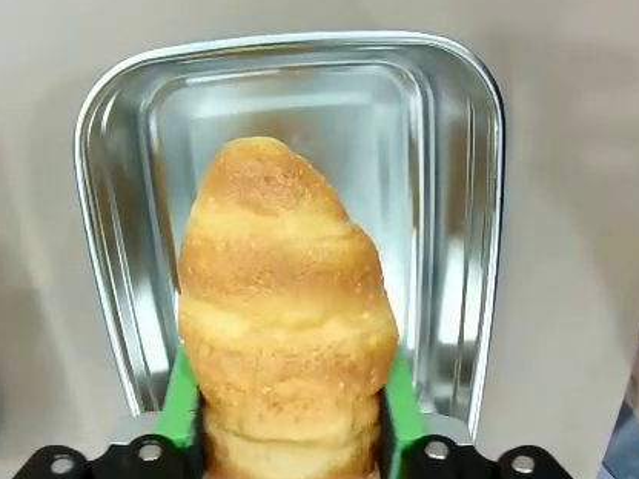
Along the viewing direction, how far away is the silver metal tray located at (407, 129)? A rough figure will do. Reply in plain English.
Its depth is about 21 centimetres.
